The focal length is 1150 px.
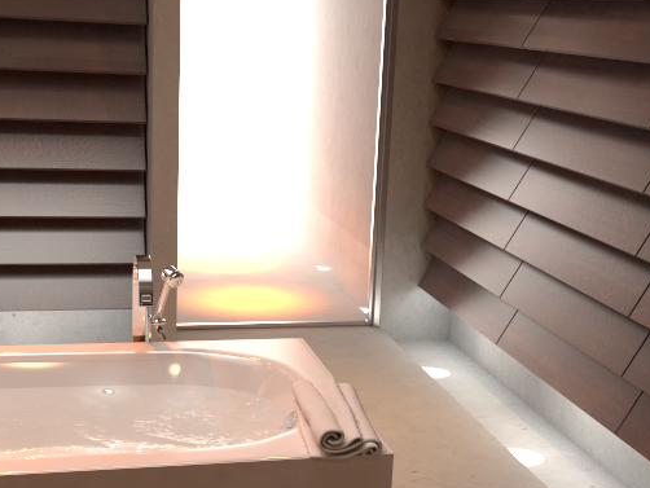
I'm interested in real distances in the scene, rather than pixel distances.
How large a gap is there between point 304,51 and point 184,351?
223 cm

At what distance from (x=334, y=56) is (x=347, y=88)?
6.0 inches

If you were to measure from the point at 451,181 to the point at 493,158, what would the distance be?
1.74 ft

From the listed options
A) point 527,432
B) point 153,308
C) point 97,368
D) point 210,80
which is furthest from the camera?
point 210,80

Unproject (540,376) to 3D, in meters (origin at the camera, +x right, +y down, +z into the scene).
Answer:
(0.77, 0.47, 4.05)

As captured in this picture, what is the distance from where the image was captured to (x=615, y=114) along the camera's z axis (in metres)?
3.54

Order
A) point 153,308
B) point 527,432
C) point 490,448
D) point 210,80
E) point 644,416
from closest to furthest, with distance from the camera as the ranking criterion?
point 644,416, point 490,448, point 527,432, point 153,308, point 210,80

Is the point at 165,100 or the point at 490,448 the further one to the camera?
the point at 165,100

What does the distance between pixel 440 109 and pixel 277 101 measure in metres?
0.73

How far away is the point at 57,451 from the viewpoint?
8.62 ft

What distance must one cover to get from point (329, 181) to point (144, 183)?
0.87m

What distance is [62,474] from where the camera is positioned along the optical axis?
90.9 inches

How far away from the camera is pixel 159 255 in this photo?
454 cm

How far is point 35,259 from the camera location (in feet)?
15.1

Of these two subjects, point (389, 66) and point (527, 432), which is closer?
point (527, 432)

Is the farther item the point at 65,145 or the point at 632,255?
the point at 65,145

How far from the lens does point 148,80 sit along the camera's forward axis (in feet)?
15.0

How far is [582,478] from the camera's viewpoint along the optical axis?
384 centimetres

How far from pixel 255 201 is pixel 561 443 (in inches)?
70.3

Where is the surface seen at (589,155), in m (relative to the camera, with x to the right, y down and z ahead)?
(0.87, -0.29, 3.75)

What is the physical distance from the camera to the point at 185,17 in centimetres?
491

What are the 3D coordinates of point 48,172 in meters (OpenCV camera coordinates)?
(-1.09, -0.28, 4.63)

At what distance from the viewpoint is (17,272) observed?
4671mm
